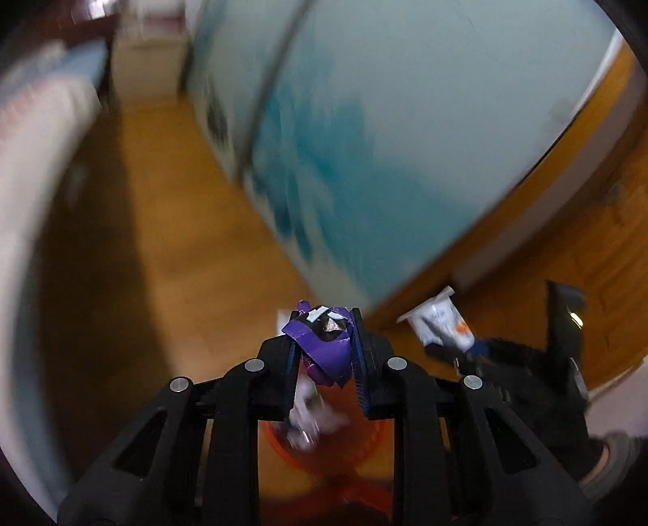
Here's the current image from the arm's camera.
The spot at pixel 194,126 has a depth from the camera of 112.4 cm.
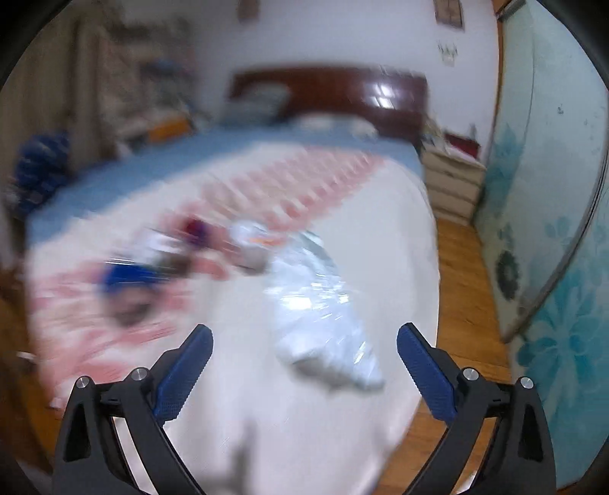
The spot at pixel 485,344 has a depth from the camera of 74.2 cm.
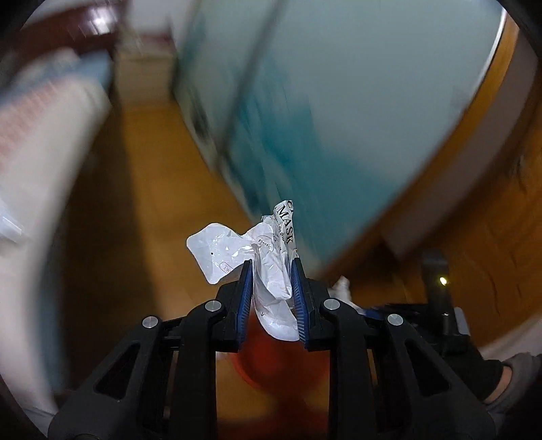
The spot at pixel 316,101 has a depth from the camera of 53.9 cm.
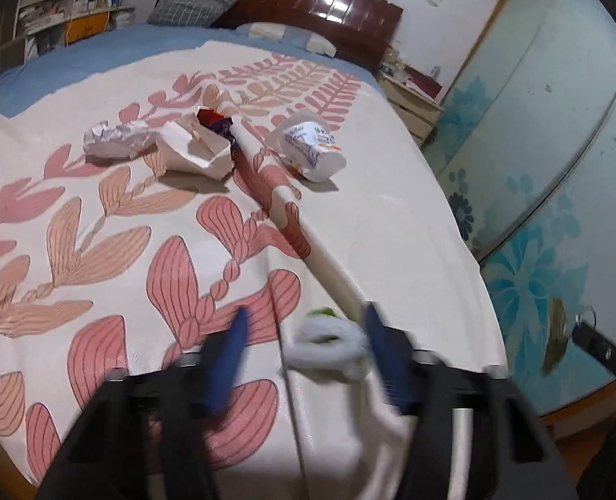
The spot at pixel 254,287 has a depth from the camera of 13.8 cm.
